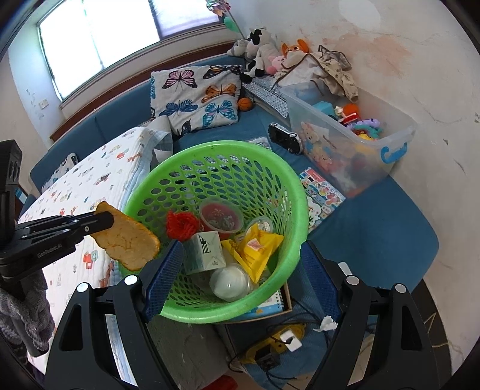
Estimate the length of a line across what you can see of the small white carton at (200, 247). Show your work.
Physical span ≈ 6.4 cm
Endpoints: (197, 232), (206, 271)
Span in pixels = √((206 - 197)² + (271 - 232)²) = 40 px
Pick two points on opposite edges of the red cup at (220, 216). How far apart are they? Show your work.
Physical span ≈ 9.4 cm
Endpoints: (201, 204), (240, 229)
Span in pixels = √((240 - 201)² + (229 - 204)²) = 46 px
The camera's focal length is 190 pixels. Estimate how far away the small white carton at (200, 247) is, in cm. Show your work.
Distance = focal length · physical span / span in pixels = 190 · 6.4 / 40 = 30.4 cm
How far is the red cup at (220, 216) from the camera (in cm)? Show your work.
Distance = focal length · physical span / span in pixels = 190 · 9.4 / 46 = 38.8 cm
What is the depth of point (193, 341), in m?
0.255
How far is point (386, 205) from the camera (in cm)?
47.6
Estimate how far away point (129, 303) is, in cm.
5.4
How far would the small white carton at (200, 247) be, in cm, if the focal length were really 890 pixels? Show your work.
Distance = focal length · physical span / span in pixels = 890 · 6.4 / 40 = 142.4 cm
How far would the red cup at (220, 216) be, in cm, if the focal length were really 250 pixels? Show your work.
Distance = focal length · physical span / span in pixels = 250 · 9.4 / 46 = 51.1 cm
